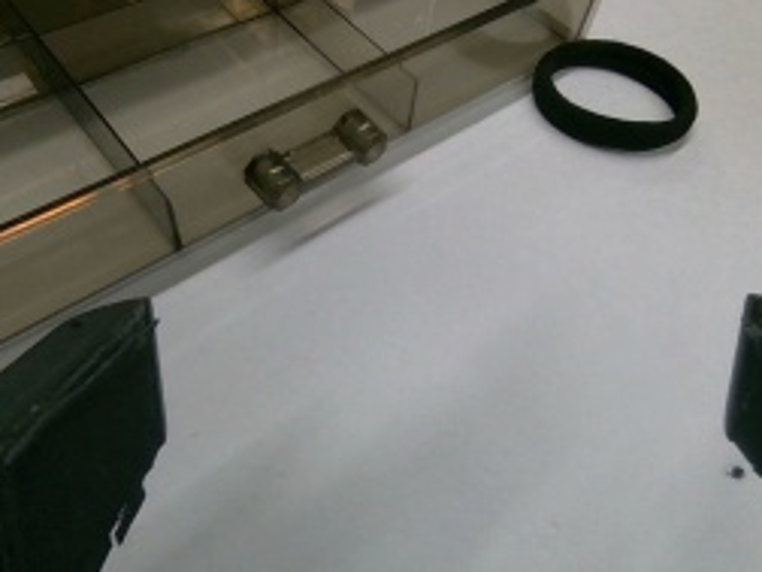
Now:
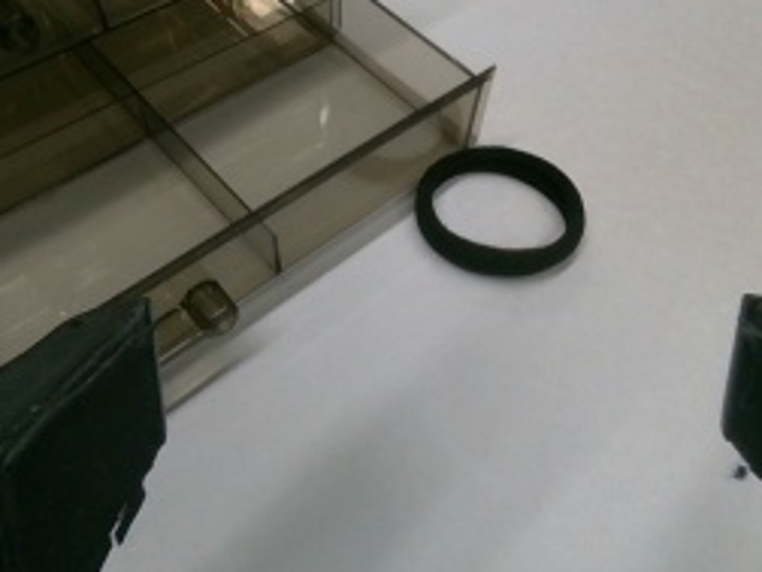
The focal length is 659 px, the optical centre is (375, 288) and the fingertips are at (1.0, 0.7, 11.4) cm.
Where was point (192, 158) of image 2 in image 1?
[323, 24]
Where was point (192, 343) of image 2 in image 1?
[343, 164]
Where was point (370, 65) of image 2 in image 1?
out of view
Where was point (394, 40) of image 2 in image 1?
out of view
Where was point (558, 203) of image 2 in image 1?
[668, 98]
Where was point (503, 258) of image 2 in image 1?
[621, 131]
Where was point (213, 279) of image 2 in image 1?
[361, 111]
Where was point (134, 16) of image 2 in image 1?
out of view
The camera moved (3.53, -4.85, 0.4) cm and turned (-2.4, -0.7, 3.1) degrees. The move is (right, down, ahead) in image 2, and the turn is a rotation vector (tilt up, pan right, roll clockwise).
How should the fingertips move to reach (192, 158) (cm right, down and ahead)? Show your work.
Same point in image 1: (323, 24)
Lens distortion: small
Corrected for the turn = (323, 24) rotated by (2.4, 0.7, -3.1) degrees = (315, -5)
Parallax in y = -5 - 158 = -163 px
Pixels from centre = -5 - 288 = -293 px
Depth = (focal length × move down - pixels from centre × move ahead) / parallax = (659 × (-4.85) - (-293) × 0.4) / (-163) = (-3196.15 - (-117.2)) / (-163) = -3078.95 / (-163) = 18.9 cm
Right of the camera = (x - centre x) × depth / focal length = (192 - 375) × 18.9 / 659 = -5.2 cm
Down from the camera = (y - centre y) × depth / focal length = (158 - 288) × 18.9 / 659 = -3.7 cm
From the fingertips = (right, down, depth) - fingertips = (-5.2, -3.7, 18.9) - (1.0, 0.7, 11.4) = (-6.2, -4.4, 7.5) cm
Between the fingers? no
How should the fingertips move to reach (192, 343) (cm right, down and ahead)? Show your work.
Same point in image 1: (343, 164)
Lens distortion: small
Corrected for the turn = (343, 164) rotated by (2.4, 0.7, -3.1) degrees = (343, 137)
Parallax in y = 137 - 343 = -206 px
Pixels from centre = 137 - 288 = -151 px
Depth = (focal length × move down - pixels from centre × move ahead) / parallax = (659 × (-4.85) - (-151) × 0.4) / (-206) = (-3196.15 - (-60.4)) / (-206) = -3135.75 / (-206) = 15.2 cm
Right of the camera = (x - centre x) × depth / focal length = (192 - 375) × 15.2 / 659 = -4.2 cm
Down from the camera = (y - centre y) × depth / focal length = (343 - 288) × 15.2 / 659 = 1.3 cm
From the fingertips = (right, down, depth) - fingertips = (-4.2, 1.3, 15.2) - (1.0, 0.7, 11.4) = (-5.2, 0.6, 3.8) cm
Between the fingers? no
